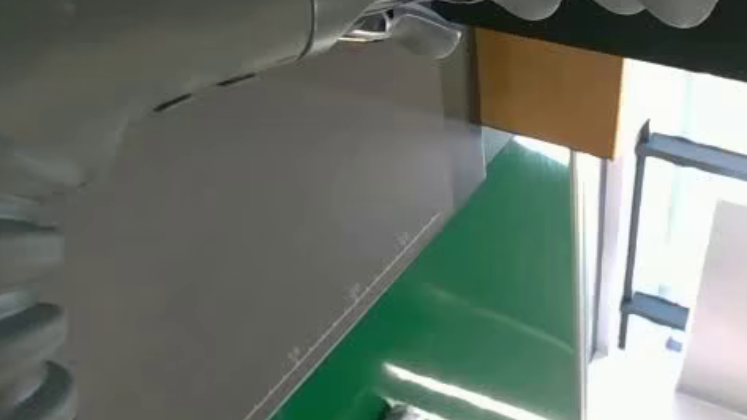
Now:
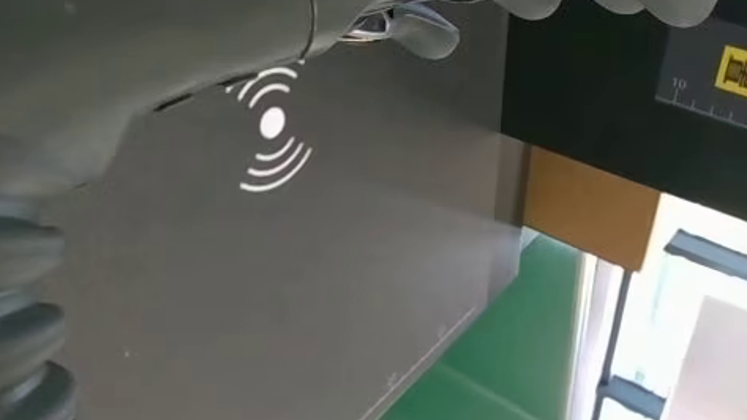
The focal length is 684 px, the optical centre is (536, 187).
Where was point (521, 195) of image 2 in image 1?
[475, 88]
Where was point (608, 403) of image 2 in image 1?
[634, 319]
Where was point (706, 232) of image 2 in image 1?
[712, 139]
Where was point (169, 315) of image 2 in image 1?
[47, 223]
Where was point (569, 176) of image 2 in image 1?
[523, 63]
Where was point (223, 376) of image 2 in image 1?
[138, 290]
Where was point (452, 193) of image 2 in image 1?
[389, 89]
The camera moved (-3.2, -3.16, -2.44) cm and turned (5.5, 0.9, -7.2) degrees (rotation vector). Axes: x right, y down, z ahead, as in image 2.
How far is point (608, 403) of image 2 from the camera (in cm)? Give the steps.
In image 1: (634, 319)
Lens distortion: small
Corrected for the turn = (634, 319) rotated by (-5.5, -0.9, 7.2) degrees = (603, 399)
Parallax in x = 603 - 608 = -5 px, too small to triangulate
Depth ≈ 448.0 cm
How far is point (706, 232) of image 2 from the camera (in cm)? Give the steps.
In image 1: (712, 139)
Lens distortion: small
Corrected for the turn = (712, 139) rotated by (-5.5, -0.9, 7.2) degrees = (701, 226)
Parallax in y = 226 - 232 = -6 px, too small to triangulate
Depth ≈ 370.9 cm
